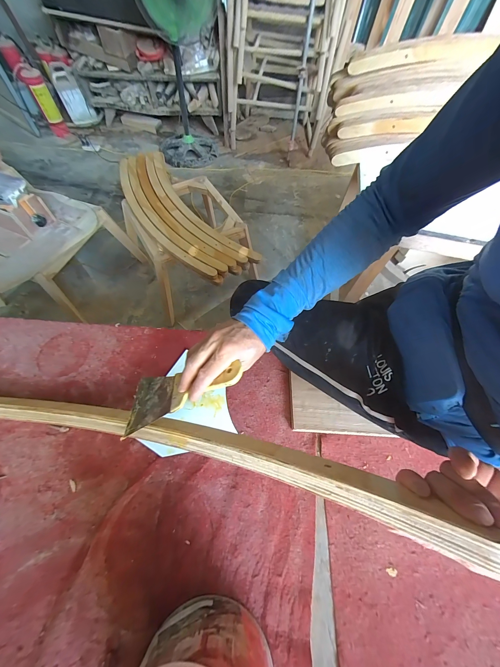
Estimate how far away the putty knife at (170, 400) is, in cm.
36.3
